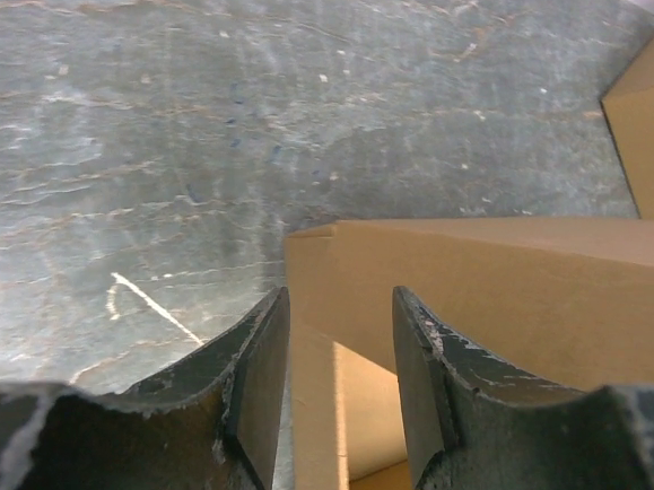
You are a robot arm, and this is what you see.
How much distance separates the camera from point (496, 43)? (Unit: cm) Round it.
About 41 centimetres from the camera.

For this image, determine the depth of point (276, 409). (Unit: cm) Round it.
Estimated at 12 centimetres.

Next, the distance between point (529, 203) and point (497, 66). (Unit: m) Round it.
roughly 0.14 metres

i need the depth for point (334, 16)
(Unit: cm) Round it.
Roughly 31 centimetres from the viewpoint.

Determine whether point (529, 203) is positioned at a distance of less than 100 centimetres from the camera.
Yes

